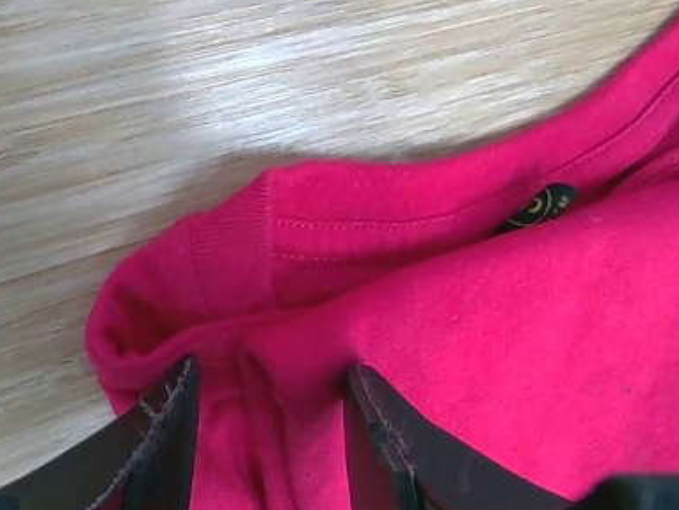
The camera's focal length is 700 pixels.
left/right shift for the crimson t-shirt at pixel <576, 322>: Right 7.6 cm
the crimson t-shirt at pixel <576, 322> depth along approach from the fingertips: 2.4 cm
